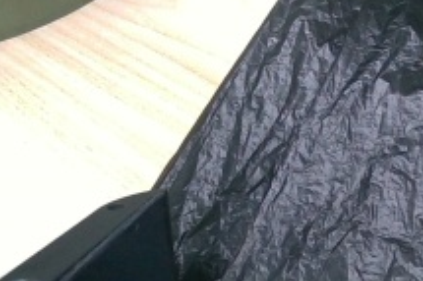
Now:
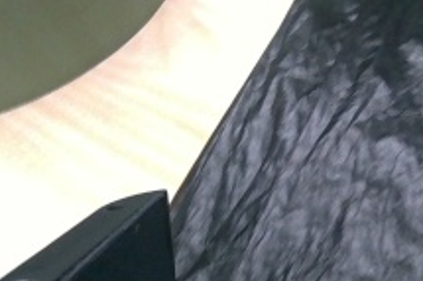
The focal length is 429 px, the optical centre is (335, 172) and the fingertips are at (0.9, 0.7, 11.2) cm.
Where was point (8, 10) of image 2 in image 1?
out of view
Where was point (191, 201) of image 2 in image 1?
[201, 149]
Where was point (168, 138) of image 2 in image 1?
[174, 81]
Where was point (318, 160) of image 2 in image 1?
[343, 111]
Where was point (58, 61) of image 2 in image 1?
out of view
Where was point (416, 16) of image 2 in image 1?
out of view
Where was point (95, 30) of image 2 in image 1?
out of view
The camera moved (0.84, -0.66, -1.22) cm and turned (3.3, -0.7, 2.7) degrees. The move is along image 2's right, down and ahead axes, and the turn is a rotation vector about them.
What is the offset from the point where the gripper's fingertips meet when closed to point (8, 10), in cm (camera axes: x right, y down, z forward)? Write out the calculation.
Match in image 1: out of view, so can't triangulate
Estimated depth ≈ 13.1 cm
Right of the camera = (x − centre x) × depth ÷ focal length = (8 − 335) × 13.1 ÷ 429 = -10.0 cm
Down from the camera = (y − centre y) × depth ÷ focal length = (10 − 172) × 13.1 ÷ 429 = -4.9 cm
Offset = (right, down, depth) − fingertips = (-10.0, -4.9, 13.1) − (0.9, 0.7, 11.2) = (-10.9, -5.6, 1.9) cm
Between the fingers? no
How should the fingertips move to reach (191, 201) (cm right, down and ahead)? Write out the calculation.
Match in image 1: (201, 149)
Lens distortion: small
Without the rotation = (201, 149) rotated by (-3.3, 0.7, -2.7) degrees = (207, 180)
Parallax in y = 180 − 201 = -21 px
Pixels from centre = 180 − 172 = 8 px
Depth = (focal length × move down − pixels from centre × move ahead) ÷ parallax = (429 × (-0.66) − 8 × (-1.22)) ÷ (-21) = (-283.14 − (-9.76)) ÷ (-21) = -273.38 ÷ (-21) = 13.0 cm
Right of the camera = (x − centre x) × depth ÷ focal length = (191 − 335) × 13.0 ÷ 429 = -4.4 cm
Down from the camera = (y − centre y) × depth ÷ focal length = (201 − 172) × 13.0 ÷ 429 = 0.9 cm
Offset = (right, down, depth) − fingertips = (-4.4, 0.9, 13.0) − (0.9, 0.7, 11.2) = (-5.3, 0.2, 1.8) cm
Between the fingers? no
